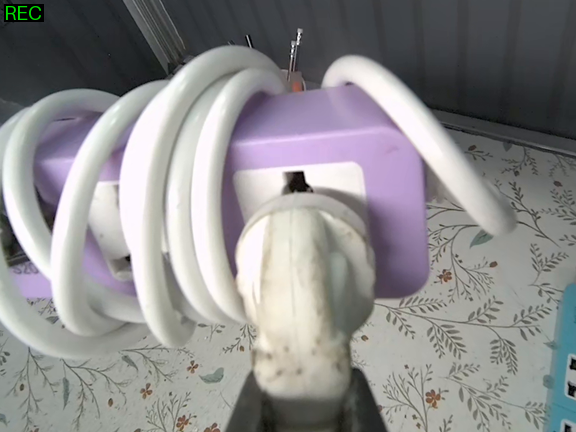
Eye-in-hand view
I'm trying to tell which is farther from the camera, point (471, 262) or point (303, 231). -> point (471, 262)
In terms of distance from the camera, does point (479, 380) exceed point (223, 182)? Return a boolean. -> true
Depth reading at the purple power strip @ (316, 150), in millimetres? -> 100
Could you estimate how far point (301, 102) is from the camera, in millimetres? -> 115
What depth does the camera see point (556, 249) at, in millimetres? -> 431
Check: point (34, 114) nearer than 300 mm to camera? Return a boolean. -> true
